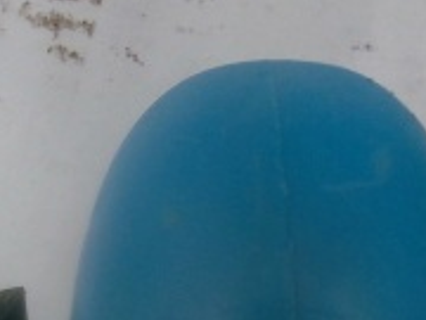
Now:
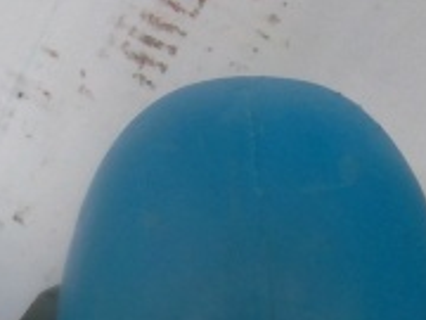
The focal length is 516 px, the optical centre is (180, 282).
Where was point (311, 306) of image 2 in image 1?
moved
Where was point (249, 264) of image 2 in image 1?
moved
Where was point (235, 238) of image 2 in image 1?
moved
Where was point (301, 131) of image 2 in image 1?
moved
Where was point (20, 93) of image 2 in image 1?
out of view
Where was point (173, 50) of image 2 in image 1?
out of view
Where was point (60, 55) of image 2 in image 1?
out of view
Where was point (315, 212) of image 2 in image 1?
moved
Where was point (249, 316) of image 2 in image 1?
moved
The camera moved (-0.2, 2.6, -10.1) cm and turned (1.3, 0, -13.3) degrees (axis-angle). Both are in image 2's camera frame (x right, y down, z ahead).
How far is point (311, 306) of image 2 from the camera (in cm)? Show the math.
In image 1: it moved, so can't triangulate
Depth ≈ 7.1 cm
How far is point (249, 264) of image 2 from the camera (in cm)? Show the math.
In image 1: it moved, so can't triangulate
Depth ≈ 7.3 cm
